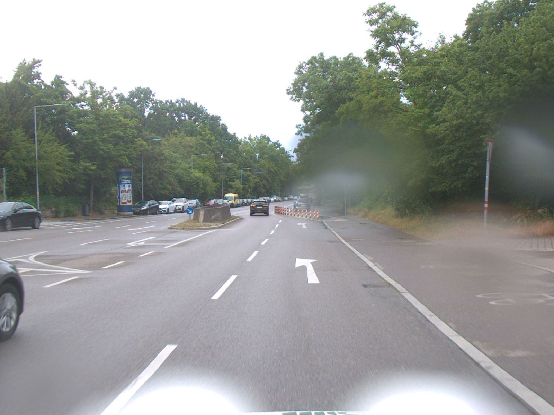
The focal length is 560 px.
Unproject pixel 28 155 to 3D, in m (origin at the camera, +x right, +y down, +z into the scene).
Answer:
(-18.90, -3.83, 43.37)

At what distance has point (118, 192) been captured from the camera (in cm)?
5223

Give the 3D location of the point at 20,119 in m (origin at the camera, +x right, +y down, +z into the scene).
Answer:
(-20.06, -6.56, 44.58)

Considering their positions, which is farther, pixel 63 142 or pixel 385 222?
pixel 63 142

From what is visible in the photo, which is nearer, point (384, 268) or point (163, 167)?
point (384, 268)

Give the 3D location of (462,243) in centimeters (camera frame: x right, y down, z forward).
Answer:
(639, 117, 1901)

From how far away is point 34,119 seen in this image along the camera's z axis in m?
48.3

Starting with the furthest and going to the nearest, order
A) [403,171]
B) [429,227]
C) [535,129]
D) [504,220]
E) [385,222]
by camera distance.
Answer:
[385,222], [403,171], [429,227], [504,220], [535,129]

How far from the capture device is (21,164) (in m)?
42.5

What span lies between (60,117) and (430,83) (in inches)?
1371

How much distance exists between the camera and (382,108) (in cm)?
2610

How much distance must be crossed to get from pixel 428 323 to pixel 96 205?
170 ft

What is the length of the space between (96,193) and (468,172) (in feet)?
135

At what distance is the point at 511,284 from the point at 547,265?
274 centimetres

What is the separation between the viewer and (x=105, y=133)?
174 ft

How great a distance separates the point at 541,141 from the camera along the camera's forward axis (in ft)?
65.7

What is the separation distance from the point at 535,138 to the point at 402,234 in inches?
267

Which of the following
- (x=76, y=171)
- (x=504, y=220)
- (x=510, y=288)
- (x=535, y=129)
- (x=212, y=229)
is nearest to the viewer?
(x=510, y=288)

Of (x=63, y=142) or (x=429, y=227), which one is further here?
(x=63, y=142)

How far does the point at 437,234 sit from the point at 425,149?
7.35 m

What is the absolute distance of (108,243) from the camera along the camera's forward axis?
21004mm

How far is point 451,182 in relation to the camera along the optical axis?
24.0 meters

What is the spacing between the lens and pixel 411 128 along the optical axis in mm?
24161
